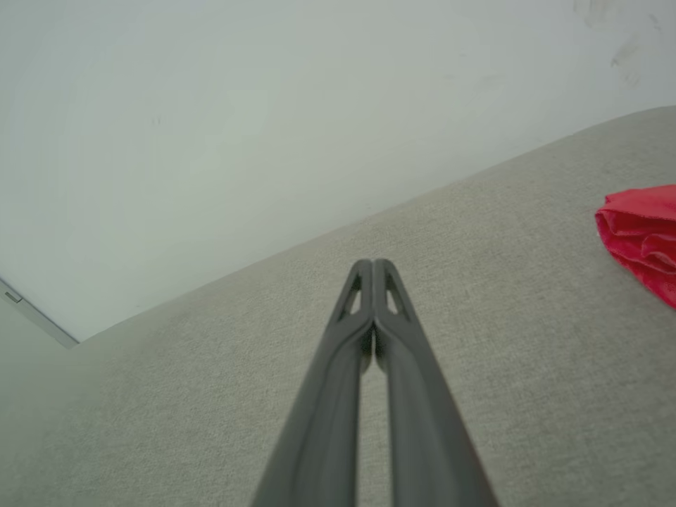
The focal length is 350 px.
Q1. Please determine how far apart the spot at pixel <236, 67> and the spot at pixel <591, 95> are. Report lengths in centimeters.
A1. 58.5 cm.

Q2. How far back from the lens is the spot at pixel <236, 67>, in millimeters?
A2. 573 mm.

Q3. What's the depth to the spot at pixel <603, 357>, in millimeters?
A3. 176 mm.

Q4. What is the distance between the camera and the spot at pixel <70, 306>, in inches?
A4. 37.3 in.

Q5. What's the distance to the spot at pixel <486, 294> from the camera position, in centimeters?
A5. 24.8 cm.

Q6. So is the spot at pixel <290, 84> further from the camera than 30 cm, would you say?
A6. Yes.

